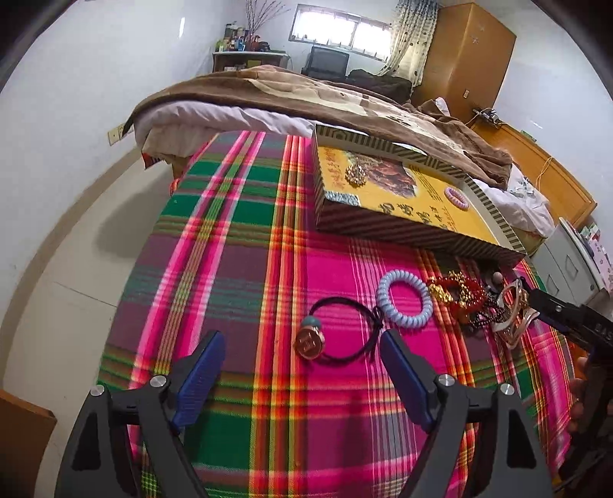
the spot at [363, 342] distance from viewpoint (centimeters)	15
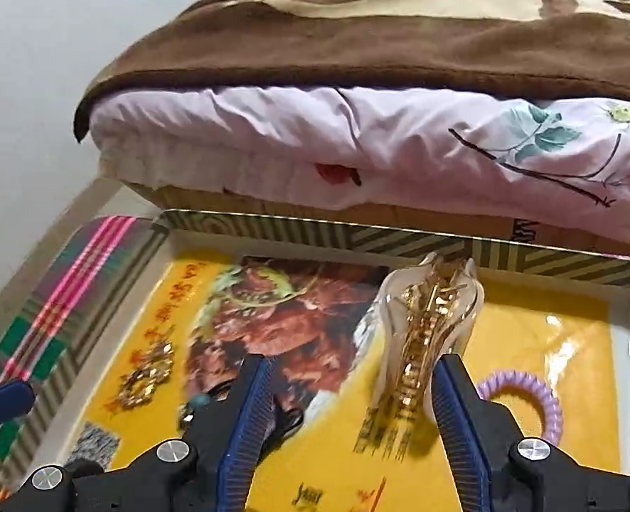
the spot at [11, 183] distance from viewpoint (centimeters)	110
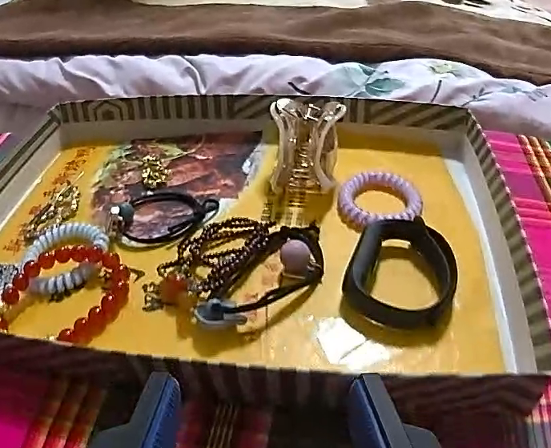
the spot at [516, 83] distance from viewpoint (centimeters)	57
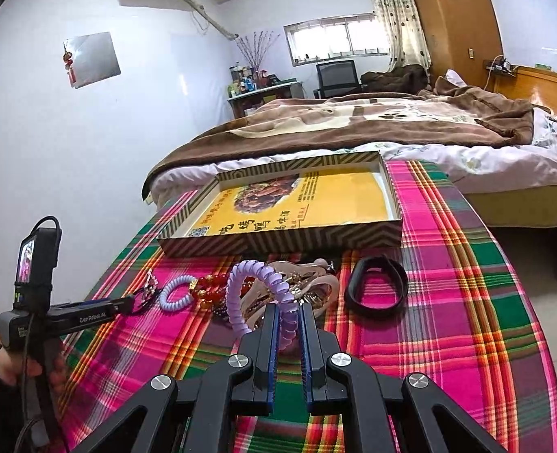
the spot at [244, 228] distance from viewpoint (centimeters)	35
